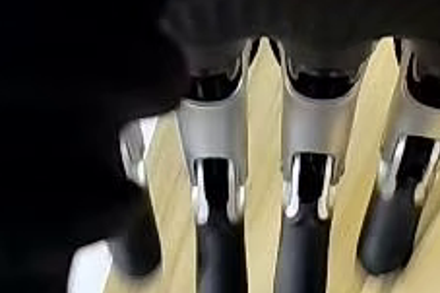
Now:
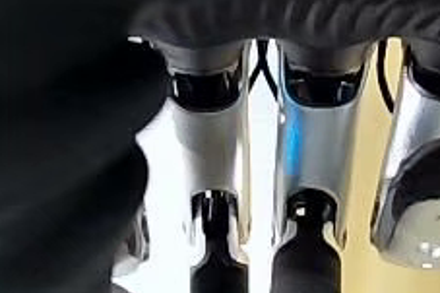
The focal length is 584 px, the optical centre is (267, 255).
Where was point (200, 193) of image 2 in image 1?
moved
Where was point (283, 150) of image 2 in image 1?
moved
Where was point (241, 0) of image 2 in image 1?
on the gripper
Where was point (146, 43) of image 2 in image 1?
on the gripper
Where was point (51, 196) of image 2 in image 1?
on the gripper
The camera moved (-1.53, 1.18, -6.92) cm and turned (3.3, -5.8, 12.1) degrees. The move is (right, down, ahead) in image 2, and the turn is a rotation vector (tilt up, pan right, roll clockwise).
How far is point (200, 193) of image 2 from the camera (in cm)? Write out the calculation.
Same point in image 1: it moved, so can't triangulate
Depth ≈ 14.0 cm
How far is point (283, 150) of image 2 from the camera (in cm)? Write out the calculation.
Same point in image 1: it moved, so can't triangulate
Depth ≈ 13.6 cm
